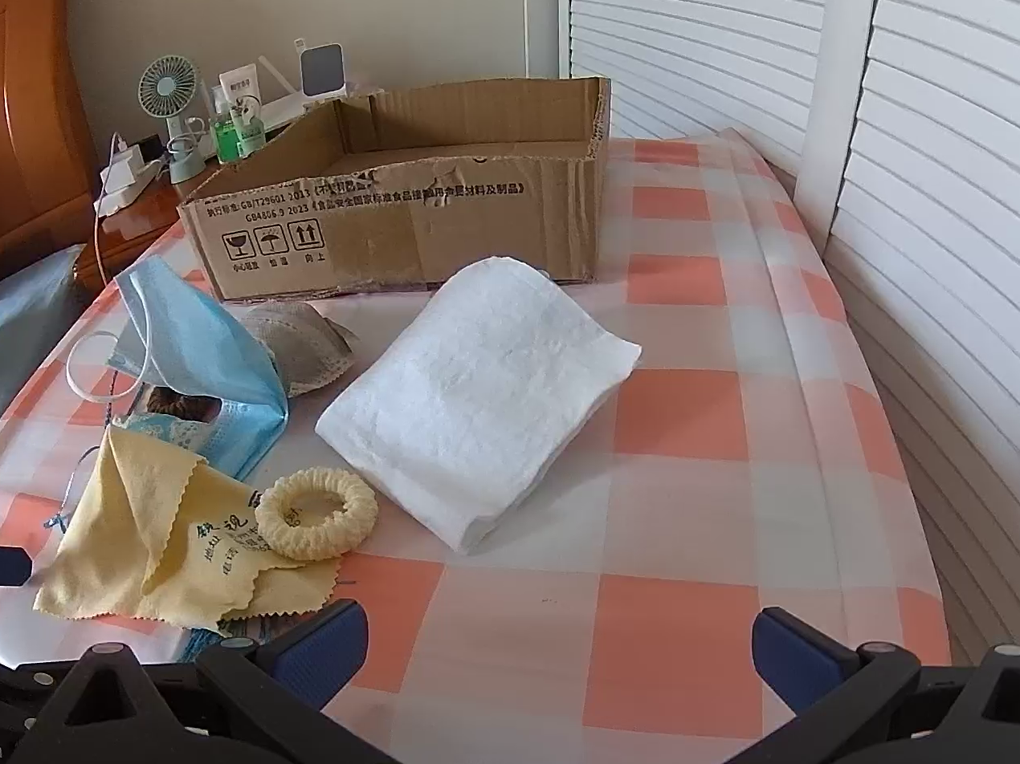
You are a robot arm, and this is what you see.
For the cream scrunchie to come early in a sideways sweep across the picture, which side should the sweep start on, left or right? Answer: left
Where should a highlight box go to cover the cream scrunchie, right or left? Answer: left
